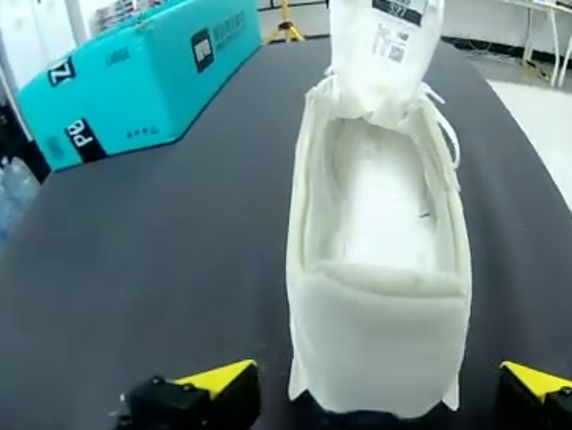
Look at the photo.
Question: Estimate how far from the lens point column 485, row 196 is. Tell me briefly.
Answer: Roughly 238mm.

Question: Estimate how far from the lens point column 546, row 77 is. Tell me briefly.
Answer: Somewhere near 2056mm.

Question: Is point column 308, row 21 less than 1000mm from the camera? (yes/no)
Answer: no

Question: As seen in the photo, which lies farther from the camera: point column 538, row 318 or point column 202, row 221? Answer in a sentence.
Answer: It's point column 202, row 221.

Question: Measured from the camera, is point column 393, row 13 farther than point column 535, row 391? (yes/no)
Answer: yes

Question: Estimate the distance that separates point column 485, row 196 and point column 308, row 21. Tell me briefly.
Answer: About 3071mm, straight-line.

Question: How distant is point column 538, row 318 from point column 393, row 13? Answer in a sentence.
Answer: It's about 208mm.

